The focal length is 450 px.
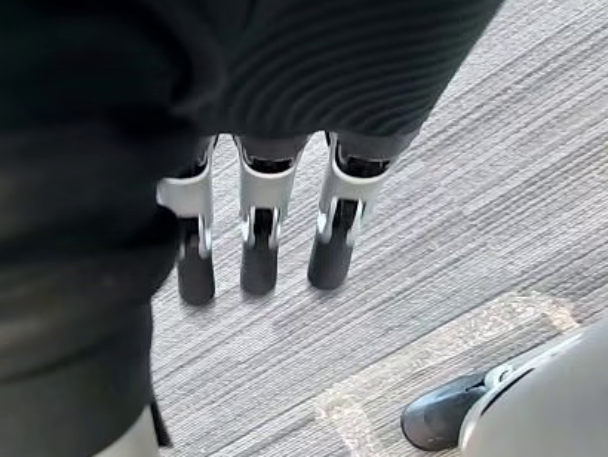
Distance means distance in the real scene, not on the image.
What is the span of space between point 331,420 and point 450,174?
33.9 centimetres

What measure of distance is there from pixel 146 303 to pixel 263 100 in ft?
0.122

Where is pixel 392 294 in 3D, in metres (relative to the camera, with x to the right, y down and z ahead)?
(0.107, 0.084, 0.573)

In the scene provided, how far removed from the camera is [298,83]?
0.238 feet

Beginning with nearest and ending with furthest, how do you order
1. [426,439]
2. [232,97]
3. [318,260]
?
[232,97], [318,260], [426,439]

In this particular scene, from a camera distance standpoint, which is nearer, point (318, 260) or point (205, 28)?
point (205, 28)

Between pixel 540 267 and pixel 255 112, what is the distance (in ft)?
1.829

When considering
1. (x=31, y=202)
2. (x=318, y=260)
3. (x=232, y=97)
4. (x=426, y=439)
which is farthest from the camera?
(x=426, y=439)

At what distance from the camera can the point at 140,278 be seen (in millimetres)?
54

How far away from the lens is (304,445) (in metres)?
0.536

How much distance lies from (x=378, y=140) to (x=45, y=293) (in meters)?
0.075

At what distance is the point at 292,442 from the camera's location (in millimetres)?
540

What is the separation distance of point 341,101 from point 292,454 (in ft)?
1.797

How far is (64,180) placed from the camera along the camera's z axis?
43mm

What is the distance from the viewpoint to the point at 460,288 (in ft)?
1.847

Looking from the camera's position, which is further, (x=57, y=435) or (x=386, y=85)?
(x=386, y=85)

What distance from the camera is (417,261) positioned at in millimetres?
580

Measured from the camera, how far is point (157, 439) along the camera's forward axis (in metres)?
0.073

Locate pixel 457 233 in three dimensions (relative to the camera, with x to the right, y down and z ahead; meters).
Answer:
(0.182, 0.010, 0.583)

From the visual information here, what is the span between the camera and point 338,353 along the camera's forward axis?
563 millimetres

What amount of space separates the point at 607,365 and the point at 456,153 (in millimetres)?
473

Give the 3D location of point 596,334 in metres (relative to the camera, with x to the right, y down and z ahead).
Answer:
(0.112, 0.042, 0.189)

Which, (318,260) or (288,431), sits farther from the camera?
(288,431)
